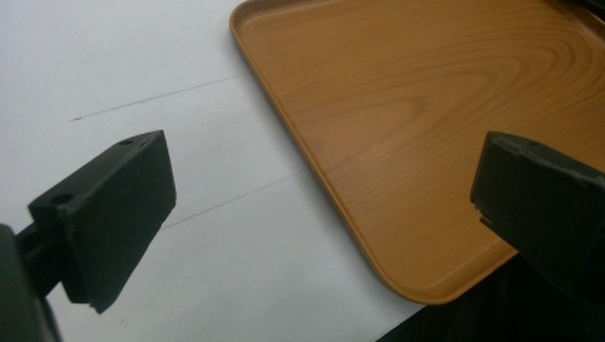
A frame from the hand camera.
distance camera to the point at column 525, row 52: 305 mm.
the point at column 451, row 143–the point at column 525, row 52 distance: 161 mm.
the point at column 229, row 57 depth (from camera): 240 mm.
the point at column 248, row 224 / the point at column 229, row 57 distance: 135 mm.
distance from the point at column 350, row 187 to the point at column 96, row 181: 160 mm.
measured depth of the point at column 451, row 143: 236 mm.
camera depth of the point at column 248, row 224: 184 mm.
